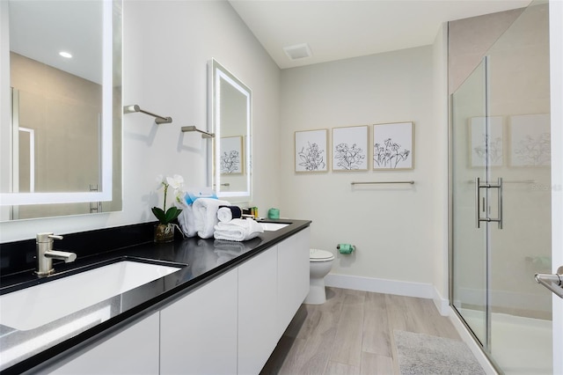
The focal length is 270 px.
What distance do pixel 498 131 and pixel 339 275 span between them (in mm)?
1964

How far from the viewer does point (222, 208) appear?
1.44 metres

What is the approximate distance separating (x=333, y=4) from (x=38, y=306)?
2.44 metres

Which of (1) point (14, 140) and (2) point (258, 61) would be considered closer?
(1) point (14, 140)

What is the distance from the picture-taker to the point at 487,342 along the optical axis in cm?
167

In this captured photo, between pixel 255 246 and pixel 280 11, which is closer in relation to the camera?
pixel 255 246

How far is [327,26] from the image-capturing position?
2.35m

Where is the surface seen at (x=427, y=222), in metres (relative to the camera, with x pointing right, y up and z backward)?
(1.45, -0.34, -2.66)

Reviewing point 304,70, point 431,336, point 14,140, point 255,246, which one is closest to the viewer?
point 14,140

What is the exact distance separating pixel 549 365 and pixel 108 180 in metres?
1.89

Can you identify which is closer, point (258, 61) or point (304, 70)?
point (258, 61)

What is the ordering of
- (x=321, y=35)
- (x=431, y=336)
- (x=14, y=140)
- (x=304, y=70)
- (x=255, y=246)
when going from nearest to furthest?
(x=14, y=140), (x=255, y=246), (x=431, y=336), (x=321, y=35), (x=304, y=70)

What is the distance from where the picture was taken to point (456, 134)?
2.23m

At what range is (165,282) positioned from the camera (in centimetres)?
75

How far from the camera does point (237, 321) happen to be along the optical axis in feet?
3.50

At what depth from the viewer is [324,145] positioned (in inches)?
118

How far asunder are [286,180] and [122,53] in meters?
2.17

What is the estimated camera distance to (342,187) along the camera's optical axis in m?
2.93

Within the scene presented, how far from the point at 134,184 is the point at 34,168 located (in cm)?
39

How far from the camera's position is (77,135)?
1.01 m

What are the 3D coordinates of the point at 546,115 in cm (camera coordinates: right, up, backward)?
(107, 29, -108)

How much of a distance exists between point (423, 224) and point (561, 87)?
2234 mm

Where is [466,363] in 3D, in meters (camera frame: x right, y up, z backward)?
(1.16, -1.10, -1.68)
